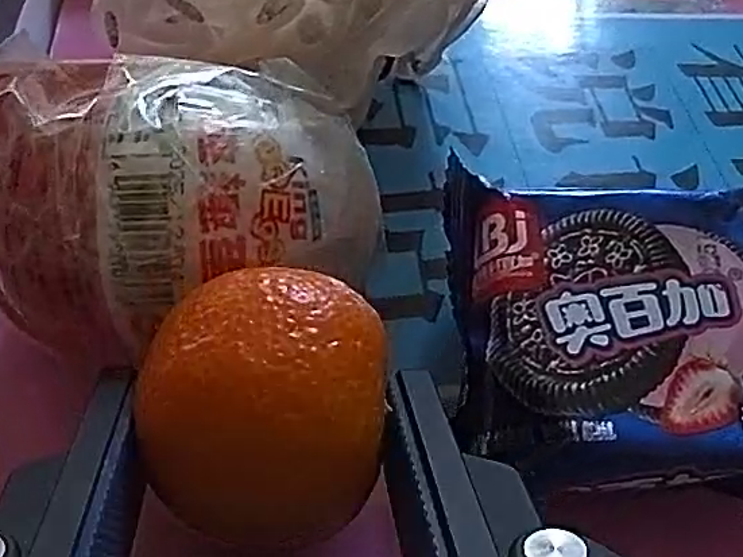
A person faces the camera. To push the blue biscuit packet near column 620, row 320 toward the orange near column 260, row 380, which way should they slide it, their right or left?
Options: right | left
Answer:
right
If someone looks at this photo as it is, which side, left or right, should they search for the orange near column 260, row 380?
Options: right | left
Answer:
left
